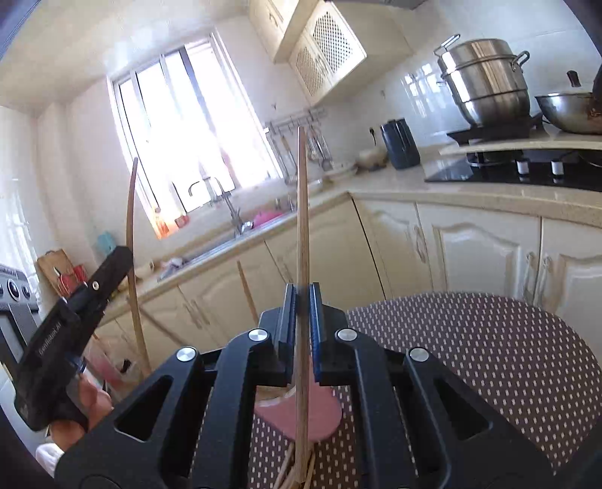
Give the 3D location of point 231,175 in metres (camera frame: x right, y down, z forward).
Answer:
(-0.472, -0.384, 1.500)

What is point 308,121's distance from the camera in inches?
58.43

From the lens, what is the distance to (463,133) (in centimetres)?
49.8

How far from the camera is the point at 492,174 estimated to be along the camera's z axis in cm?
43.6

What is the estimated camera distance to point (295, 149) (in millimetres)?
1494

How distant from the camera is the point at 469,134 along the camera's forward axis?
48.5cm

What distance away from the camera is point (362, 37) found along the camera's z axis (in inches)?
28.47

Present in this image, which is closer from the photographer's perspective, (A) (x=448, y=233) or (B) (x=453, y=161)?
(A) (x=448, y=233)

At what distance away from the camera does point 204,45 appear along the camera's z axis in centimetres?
128.2

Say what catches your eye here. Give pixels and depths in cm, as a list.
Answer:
- pink cup [320,418]: 18.4 cm
- upright chopstick [302,207]: 14.4 cm

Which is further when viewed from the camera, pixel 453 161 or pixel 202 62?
pixel 202 62

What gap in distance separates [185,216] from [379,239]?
1.187m

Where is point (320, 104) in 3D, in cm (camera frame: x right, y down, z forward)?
(13.2, -87.9, 142.0)

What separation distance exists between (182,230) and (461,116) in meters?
1.716

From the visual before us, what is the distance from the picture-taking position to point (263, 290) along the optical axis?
37.92 inches

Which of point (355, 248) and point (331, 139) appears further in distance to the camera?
point (331, 139)

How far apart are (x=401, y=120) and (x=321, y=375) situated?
42.53 inches

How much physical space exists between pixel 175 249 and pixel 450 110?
5.875ft
